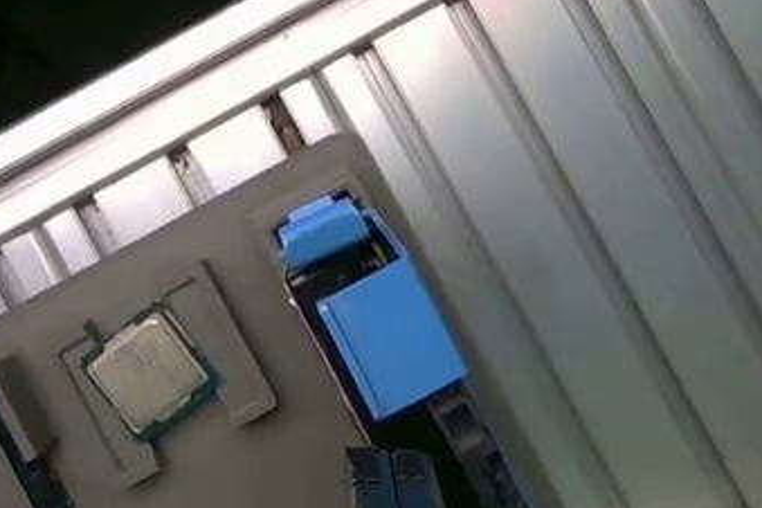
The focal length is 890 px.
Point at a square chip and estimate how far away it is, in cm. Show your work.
Position in the image: (147, 369)
Edges: (119, 334), (180, 414)
Apparent span = √((180 - 119)² + (414 - 334)²) = 101 px
Physical span ≈ 3.5 cm
Depth = focal length · physical span / apparent span = 890 · 3.5 / 101 = 30.8 cm
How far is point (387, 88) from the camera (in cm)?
33.7
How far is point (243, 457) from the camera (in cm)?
32.2
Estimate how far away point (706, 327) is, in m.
0.33
